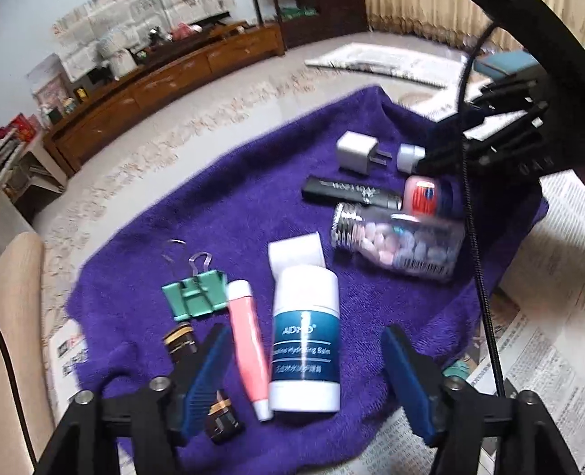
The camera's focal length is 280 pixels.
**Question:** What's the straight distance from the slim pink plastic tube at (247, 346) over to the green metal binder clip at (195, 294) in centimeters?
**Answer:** 5.1 cm

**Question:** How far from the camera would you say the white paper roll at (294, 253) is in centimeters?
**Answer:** It's roughly 15.8 cm from the lens.

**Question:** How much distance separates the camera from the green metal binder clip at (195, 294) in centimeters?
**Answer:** Roughly 17.2 cm from the viewpoint.

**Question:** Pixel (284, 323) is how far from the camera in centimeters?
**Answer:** Approximately 13.1 cm.

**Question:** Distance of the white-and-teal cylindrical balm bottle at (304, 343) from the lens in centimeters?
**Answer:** The depth is 12.1 cm.

